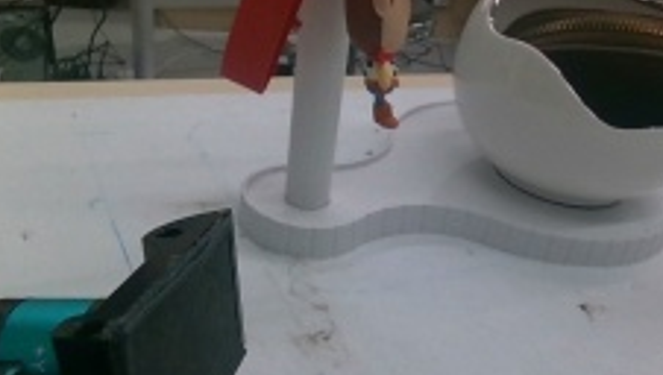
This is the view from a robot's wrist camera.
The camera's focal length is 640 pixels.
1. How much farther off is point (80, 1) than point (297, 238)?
90.8 inches.
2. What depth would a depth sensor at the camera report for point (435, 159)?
13.4 inches.
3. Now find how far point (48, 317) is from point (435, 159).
10.9 inches.
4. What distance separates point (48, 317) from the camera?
3.2 inches.
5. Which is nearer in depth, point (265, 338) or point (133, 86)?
Point (265, 338).
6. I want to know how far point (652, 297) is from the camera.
10.8 inches.
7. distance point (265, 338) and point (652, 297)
7.0 inches.
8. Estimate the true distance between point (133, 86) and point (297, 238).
7.6 inches.
